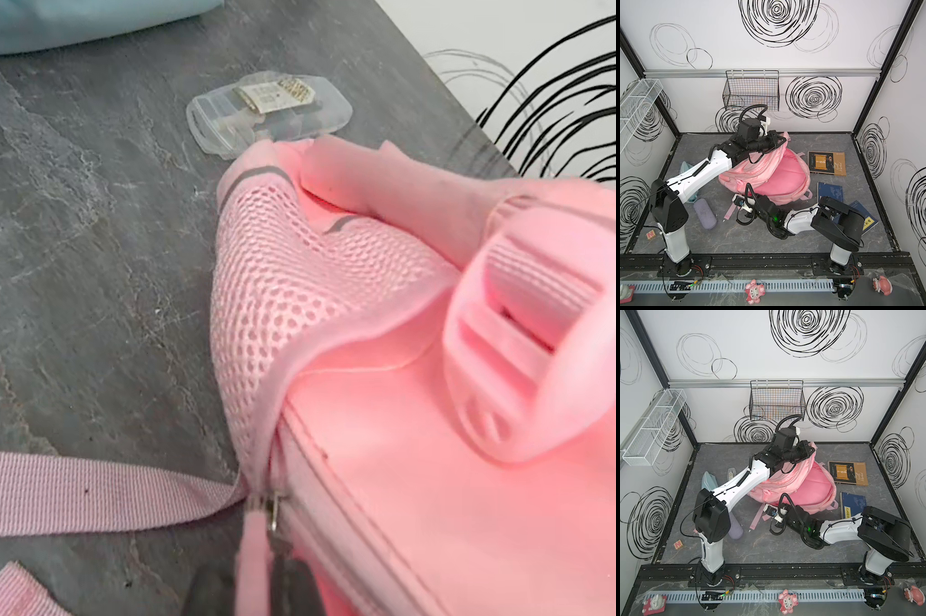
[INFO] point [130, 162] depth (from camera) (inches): 12
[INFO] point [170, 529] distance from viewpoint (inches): 8
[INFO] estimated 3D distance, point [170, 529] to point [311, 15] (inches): 17
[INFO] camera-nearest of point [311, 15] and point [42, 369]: point [42, 369]
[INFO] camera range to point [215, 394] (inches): 10
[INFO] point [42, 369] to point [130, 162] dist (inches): 5
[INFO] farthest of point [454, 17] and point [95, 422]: point [454, 17]
